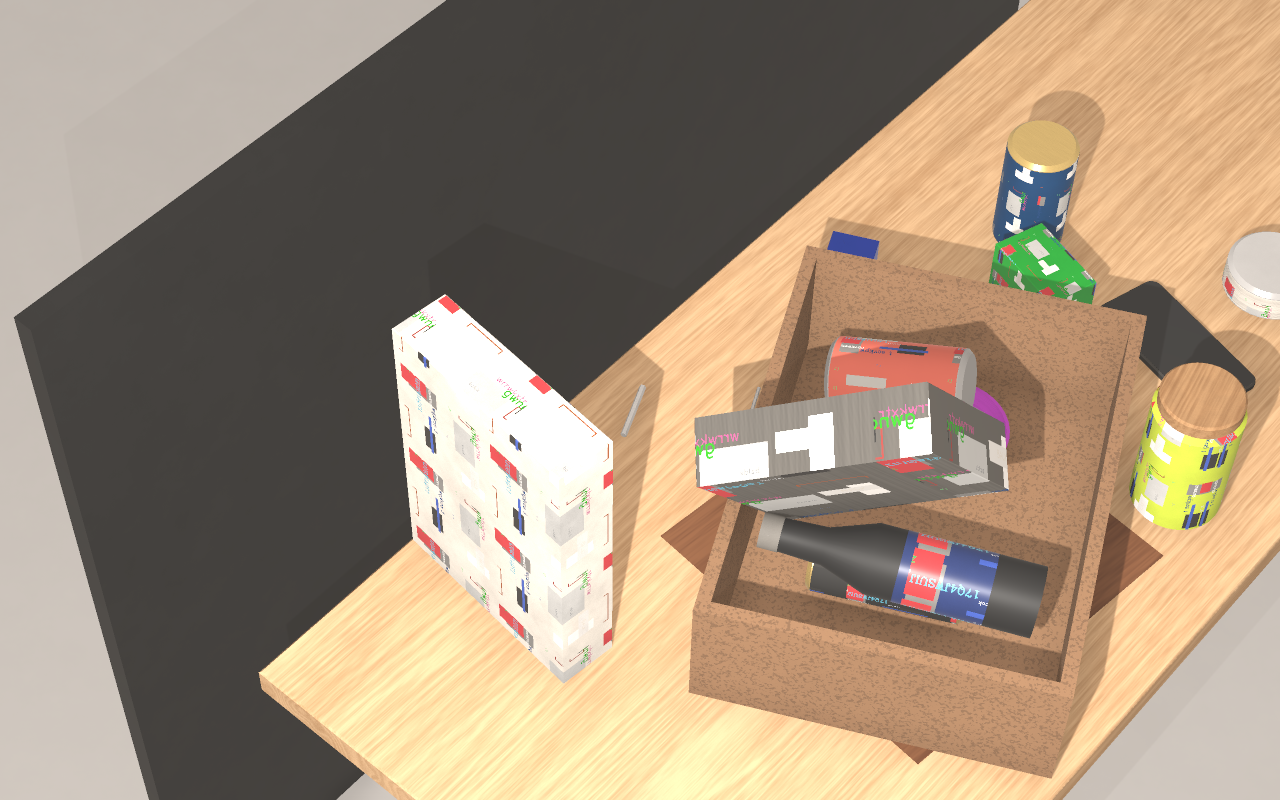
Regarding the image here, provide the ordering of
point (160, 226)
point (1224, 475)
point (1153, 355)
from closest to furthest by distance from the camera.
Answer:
point (160, 226) < point (1224, 475) < point (1153, 355)

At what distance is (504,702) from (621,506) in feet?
0.72

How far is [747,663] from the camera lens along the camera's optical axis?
2.00 m

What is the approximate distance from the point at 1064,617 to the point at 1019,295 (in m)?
0.28

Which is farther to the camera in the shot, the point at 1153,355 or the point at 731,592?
the point at 1153,355

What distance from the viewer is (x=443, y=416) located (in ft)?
6.41

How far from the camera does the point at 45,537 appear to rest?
3009mm

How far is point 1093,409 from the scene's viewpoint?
7.378 feet

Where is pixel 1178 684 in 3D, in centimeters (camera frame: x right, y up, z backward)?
(61.9, -32.7, -289.7)

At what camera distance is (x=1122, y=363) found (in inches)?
85.27

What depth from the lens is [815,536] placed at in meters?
2.04

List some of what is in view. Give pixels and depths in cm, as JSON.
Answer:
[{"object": "can", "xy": [898, 367], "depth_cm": 216.5}]

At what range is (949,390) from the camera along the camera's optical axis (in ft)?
7.05

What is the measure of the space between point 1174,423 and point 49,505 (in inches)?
59.37

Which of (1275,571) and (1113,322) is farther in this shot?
(1275,571)

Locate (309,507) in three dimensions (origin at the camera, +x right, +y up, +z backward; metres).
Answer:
(-0.314, -0.102, -2.396)

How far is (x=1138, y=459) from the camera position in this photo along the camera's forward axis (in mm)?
2150

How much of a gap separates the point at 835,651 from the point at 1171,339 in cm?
53.4
